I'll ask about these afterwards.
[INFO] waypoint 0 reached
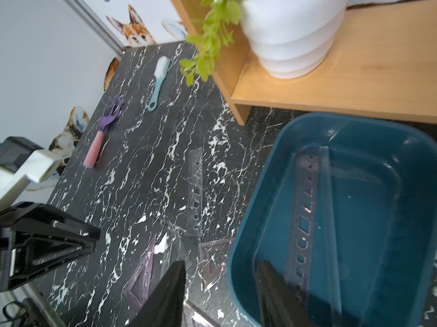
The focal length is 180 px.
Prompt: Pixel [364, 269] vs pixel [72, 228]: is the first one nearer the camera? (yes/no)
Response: Yes

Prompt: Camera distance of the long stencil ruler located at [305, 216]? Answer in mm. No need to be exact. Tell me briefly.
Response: Somewhere near 257 millimeters.

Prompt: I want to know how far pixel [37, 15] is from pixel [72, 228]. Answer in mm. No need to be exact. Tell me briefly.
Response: That's roughly 644 millimeters.

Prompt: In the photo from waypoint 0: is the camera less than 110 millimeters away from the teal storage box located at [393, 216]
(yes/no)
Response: No

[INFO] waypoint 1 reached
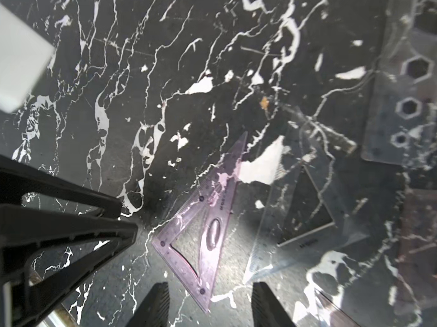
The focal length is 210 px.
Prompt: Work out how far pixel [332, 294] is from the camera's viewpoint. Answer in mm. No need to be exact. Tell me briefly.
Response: Around 135 millimeters.

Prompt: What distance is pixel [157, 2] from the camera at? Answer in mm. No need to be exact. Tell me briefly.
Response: Estimated at 179 millimeters.

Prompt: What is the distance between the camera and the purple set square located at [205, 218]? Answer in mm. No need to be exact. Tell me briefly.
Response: Looks like 160 millimeters.

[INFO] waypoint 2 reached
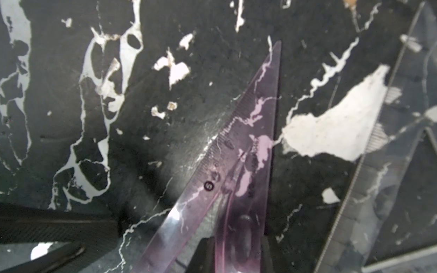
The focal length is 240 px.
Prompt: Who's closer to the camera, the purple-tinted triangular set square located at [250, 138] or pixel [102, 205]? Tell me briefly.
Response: The purple-tinted triangular set square located at [250, 138], it seems.

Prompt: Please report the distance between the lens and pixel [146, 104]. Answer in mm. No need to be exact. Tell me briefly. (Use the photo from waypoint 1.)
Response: It's 179 millimeters away.

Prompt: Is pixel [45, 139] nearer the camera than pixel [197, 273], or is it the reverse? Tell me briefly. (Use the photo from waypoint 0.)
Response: Pixel [197, 273] is the nearer one.

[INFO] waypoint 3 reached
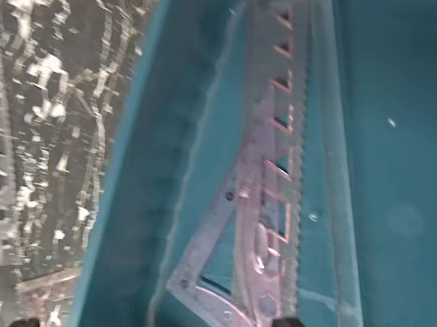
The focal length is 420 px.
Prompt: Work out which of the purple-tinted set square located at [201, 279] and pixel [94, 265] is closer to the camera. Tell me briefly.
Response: Pixel [94, 265] sits closer.

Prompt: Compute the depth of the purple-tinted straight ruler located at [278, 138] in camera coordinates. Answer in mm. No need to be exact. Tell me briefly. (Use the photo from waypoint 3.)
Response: 222 millimeters.

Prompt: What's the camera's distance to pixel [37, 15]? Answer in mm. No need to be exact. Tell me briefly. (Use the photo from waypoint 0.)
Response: Depth: 537 millimeters.

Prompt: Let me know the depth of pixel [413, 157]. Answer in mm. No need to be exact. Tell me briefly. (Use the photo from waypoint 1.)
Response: The camera is 126 millimeters from pixel [413, 157].

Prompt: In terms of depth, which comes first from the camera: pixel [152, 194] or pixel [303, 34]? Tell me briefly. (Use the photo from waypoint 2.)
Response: Pixel [303, 34] is closer.

